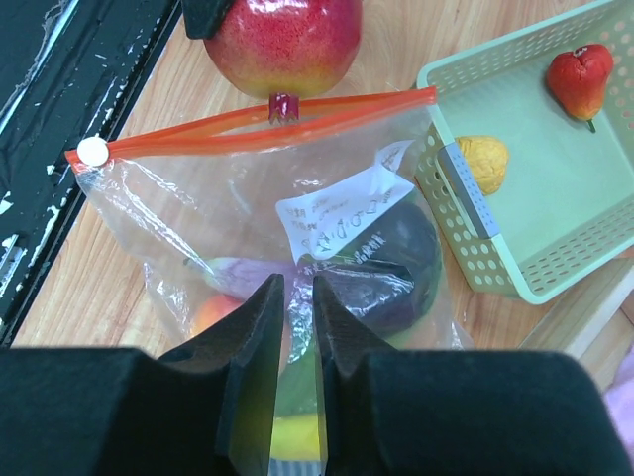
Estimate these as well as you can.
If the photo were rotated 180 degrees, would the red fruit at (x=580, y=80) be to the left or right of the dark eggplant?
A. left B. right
A
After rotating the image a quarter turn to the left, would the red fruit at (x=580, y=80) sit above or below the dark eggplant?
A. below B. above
B
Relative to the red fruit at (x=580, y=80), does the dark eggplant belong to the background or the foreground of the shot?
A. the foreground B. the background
A
